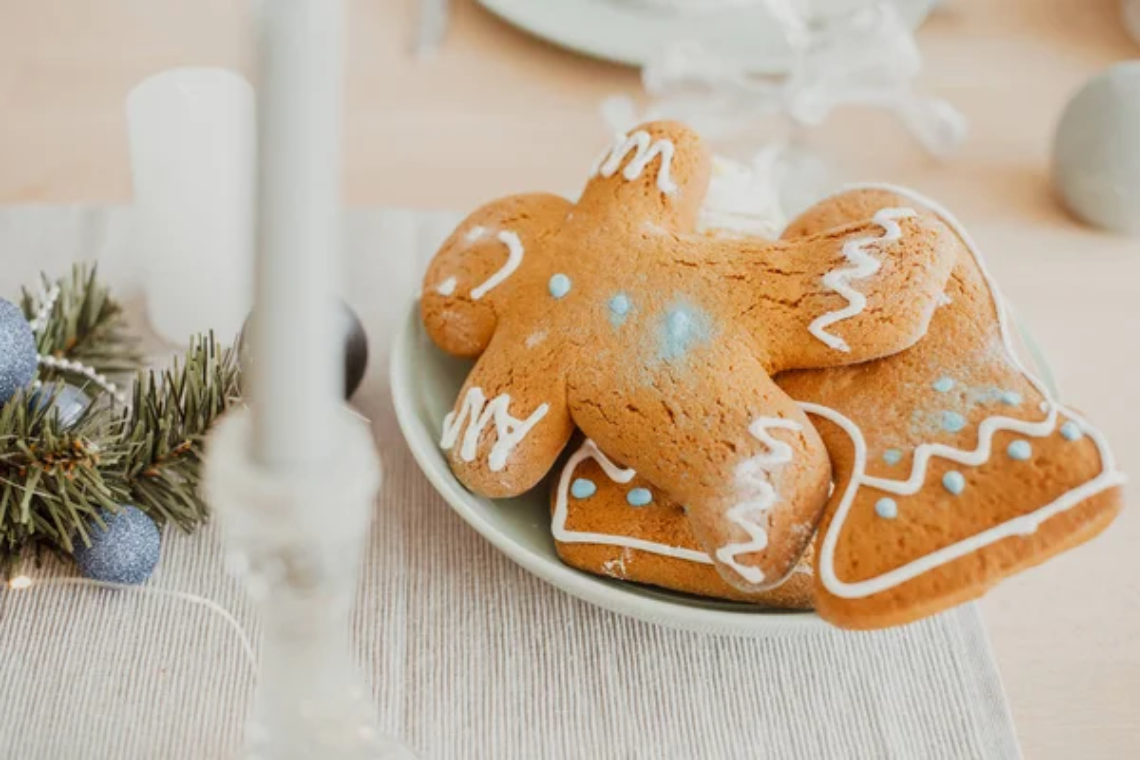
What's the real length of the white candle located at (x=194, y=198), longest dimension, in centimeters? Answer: 9.2 centimeters
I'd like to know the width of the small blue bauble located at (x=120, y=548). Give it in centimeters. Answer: 2.8 centimeters
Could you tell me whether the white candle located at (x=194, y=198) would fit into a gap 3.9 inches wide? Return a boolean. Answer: true
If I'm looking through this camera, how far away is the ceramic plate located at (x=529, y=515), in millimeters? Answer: 607 millimeters
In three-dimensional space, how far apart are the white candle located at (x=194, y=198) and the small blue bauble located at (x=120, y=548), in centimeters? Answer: 13.4 centimeters
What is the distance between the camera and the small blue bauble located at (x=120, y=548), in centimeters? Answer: 58.4 centimeters
